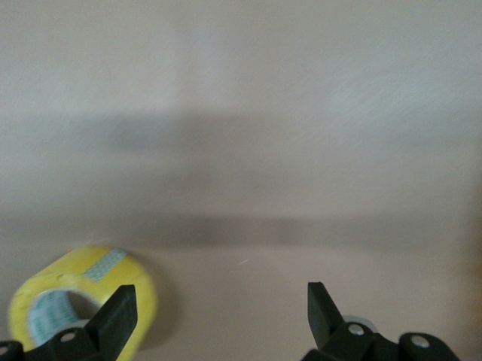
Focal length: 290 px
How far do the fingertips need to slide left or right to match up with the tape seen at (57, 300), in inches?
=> 6.0 inches to the left
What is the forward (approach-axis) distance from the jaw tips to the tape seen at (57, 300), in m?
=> ~0.089 meters
